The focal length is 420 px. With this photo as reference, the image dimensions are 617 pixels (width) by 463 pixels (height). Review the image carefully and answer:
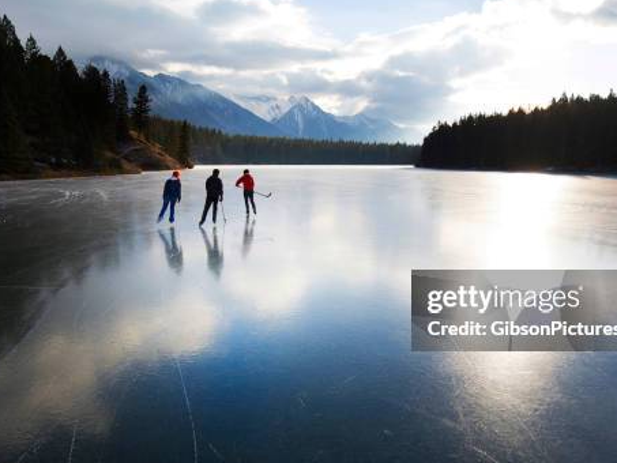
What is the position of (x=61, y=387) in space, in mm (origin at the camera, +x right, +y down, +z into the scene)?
(-2476, 1573, 4497)

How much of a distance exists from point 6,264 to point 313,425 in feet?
29.6

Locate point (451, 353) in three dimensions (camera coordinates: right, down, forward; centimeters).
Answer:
(181, 153, 523)

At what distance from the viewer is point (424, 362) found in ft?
16.2

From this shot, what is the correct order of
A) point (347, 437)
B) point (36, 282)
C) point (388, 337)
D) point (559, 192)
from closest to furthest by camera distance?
point (347, 437)
point (388, 337)
point (36, 282)
point (559, 192)

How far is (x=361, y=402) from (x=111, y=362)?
2911 millimetres

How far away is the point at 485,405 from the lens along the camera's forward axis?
4026 millimetres

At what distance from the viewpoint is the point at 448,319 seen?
6455 mm

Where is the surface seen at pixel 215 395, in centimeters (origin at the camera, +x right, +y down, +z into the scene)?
(-90, 161, 428)

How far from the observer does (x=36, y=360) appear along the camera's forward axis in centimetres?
511

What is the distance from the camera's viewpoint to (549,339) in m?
5.56

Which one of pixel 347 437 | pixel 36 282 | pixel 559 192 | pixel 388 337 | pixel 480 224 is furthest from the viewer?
pixel 559 192

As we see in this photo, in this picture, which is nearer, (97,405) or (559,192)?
(97,405)

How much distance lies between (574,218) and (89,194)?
29.0 metres

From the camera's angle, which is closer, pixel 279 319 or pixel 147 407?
pixel 147 407

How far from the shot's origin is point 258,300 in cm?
718

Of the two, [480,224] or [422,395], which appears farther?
[480,224]

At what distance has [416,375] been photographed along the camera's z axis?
465 centimetres

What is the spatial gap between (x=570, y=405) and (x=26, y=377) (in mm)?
5532

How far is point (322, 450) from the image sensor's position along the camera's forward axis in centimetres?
346

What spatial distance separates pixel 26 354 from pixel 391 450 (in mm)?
4391

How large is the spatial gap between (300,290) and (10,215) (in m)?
15.8

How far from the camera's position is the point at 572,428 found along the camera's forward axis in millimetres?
3595
